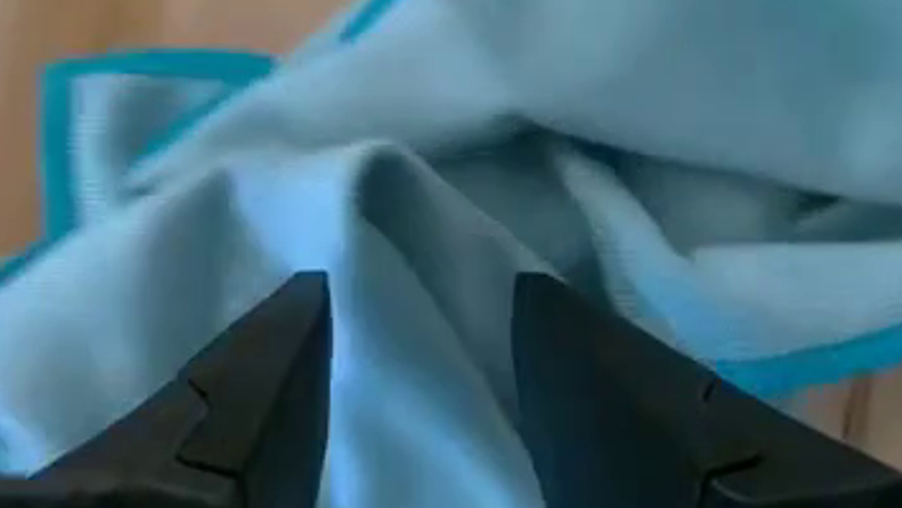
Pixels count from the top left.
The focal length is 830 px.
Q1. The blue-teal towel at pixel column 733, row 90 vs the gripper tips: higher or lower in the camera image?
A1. higher

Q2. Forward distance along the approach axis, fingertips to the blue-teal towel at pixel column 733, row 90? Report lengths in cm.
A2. 3.7 centimetres

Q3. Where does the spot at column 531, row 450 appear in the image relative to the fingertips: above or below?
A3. below

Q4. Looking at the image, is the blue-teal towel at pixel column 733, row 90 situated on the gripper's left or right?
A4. right

